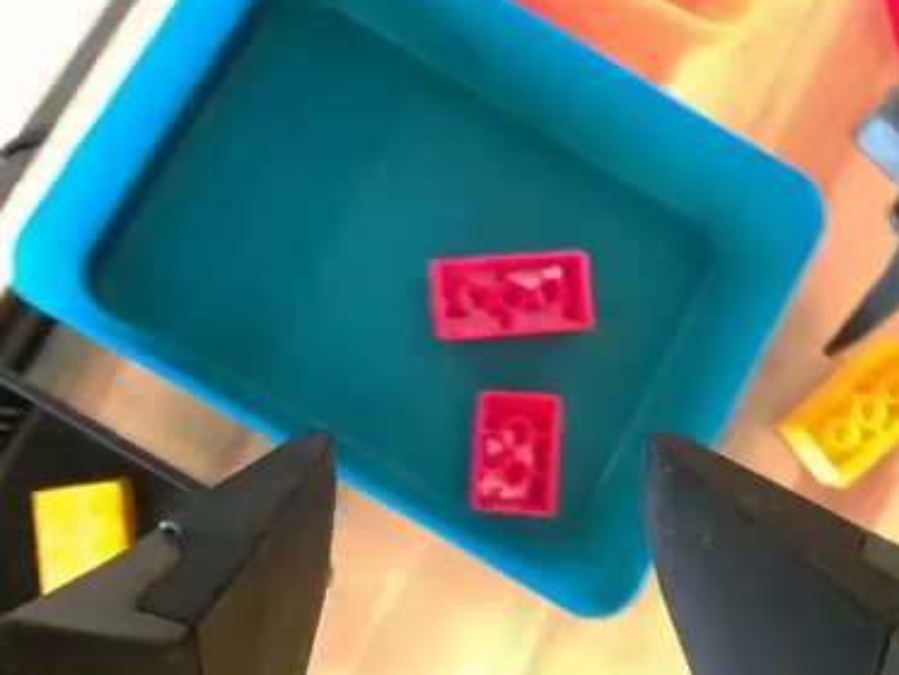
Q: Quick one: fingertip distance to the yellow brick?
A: 0.251 m
